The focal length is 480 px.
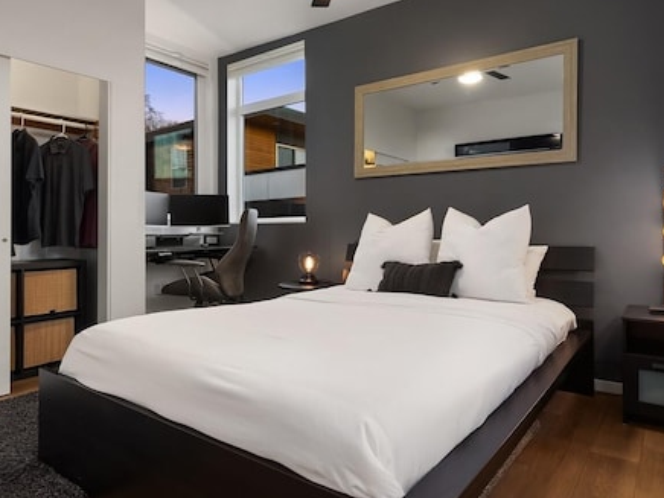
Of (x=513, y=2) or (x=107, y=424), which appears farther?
(x=513, y=2)

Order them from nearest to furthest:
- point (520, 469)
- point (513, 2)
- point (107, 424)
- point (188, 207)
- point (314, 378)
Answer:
point (314, 378) → point (107, 424) → point (520, 469) → point (513, 2) → point (188, 207)

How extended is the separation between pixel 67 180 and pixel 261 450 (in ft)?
10.4

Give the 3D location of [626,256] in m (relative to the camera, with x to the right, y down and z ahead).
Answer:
(1.76, 0.05, 2.75)

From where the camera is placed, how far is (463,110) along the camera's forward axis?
3.39 m

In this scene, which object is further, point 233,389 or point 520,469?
point 520,469

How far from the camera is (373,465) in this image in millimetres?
985

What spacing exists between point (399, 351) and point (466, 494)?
1.61 feet

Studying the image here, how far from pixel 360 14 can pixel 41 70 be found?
8.24 ft

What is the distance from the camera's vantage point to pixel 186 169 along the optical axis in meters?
5.10

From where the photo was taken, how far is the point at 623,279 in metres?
2.76

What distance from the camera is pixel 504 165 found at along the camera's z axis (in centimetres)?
319

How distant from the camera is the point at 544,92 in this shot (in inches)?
120

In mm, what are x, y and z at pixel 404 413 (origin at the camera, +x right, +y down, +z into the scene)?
(170, 383, 1088)

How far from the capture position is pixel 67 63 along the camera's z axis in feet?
10.6

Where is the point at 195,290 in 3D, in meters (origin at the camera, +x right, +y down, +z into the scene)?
(-1.08, 0.33, 3.85)

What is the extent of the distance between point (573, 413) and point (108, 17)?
3.92 meters

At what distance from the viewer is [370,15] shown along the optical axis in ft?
12.9

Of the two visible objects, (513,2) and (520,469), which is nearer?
(520,469)

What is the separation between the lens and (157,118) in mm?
4895

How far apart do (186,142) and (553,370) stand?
14.2 ft

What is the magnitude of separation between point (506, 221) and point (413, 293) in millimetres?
667

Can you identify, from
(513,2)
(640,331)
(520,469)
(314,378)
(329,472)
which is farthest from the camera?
(513,2)
